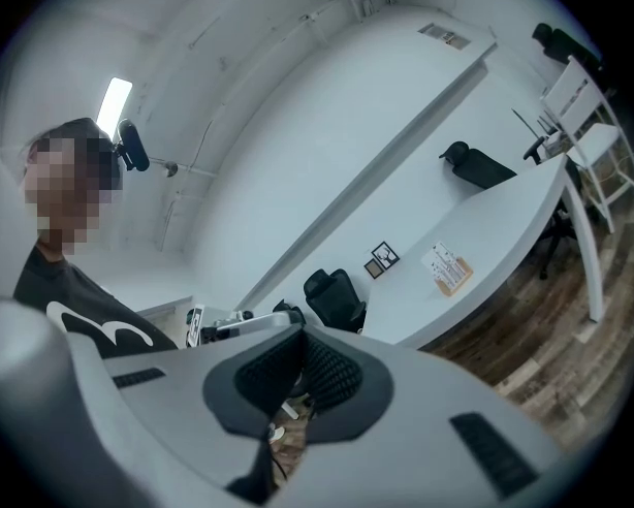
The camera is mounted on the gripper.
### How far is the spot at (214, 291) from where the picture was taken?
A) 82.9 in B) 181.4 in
A) 82.9 in

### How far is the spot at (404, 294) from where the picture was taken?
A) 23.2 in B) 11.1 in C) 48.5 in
A) 23.2 in

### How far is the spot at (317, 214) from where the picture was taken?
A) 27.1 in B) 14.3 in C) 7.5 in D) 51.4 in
D) 51.4 in

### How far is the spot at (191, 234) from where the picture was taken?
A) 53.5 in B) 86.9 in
B) 86.9 in

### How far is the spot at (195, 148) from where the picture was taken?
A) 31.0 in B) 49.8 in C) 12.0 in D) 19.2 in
B) 49.8 in

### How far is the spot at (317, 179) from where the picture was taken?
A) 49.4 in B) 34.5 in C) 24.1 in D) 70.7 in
A) 49.4 in

